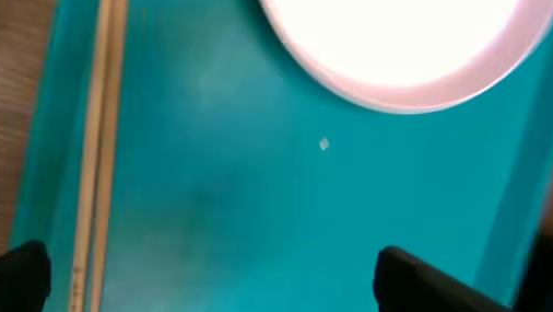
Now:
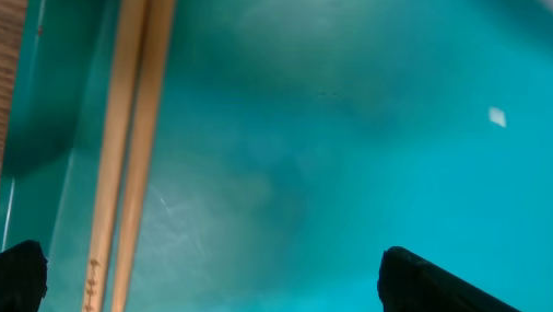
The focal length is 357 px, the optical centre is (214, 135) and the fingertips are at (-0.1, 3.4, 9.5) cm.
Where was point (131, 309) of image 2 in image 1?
[104, 306]
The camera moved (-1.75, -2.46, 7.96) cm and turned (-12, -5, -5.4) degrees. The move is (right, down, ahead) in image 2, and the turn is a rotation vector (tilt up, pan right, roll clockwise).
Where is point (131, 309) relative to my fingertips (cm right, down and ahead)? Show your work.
In image 1: (104, 306)
Lens distortion: small
Without the rotation = (104, 306) rotated by (12, 5, 5.4) degrees = (133, 210)
Parallax in y = 210 - 309 = -99 px
Pixels from centre = 210 - 135 = 75 px
Depth = (focal length * move down - pixels from centre * move ahead) / parallax = (357 * (-2.46) - 75 * 7.96) / (-99) = (-878.22 - 597) / (-99) = -1475.22 / (-99) = 14.9 cm
Right of the camera = (x - centre x) * depth / focal length = (131 - 214) * 14.9 / 357 = -3.5 cm
Down from the camera = (y - centre y) * depth / focal length = (309 - 135) * 14.9 / 357 = 7.3 cm
Offset = (right, down, depth) - fingertips = (-3.5, 7.3, 14.9) - (-0.1, 3.4, 9.5) = (-3.4, 3.9, 5.4) cm
Is that point where the fingertips would close? no
